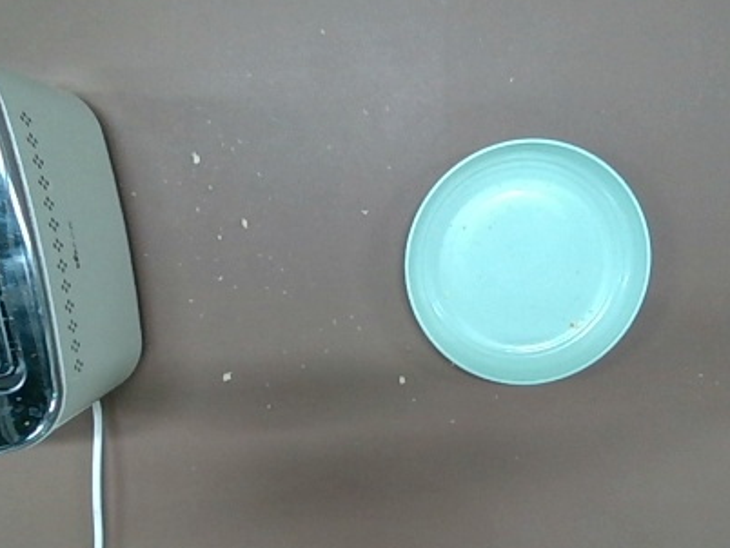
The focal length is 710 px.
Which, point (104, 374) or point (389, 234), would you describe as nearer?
point (104, 374)

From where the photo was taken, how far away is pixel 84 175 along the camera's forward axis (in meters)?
0.512

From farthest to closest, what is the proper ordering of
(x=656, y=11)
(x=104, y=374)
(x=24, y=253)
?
(x=656, y=11), (x=104, y=374), (x=24, y=253)

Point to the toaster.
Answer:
(49,258)

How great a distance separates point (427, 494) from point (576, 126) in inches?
13.24

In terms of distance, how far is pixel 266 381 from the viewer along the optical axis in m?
0.602

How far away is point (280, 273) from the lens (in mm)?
592

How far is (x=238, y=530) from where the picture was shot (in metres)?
0.616

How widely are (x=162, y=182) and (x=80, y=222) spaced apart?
0.109 meters

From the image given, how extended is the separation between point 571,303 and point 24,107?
42.8 cm

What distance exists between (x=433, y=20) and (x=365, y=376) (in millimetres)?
293

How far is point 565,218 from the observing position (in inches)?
22.83

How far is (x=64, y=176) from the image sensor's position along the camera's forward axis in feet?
1.561

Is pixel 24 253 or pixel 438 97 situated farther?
pixel 438 97

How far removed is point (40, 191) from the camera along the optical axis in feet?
1.436

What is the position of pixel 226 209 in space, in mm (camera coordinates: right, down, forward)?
(-115, -52, 587)

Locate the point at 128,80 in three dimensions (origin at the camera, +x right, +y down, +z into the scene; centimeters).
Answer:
(-19.0, -15.4, 57.8)

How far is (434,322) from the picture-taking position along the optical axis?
1.906 ft
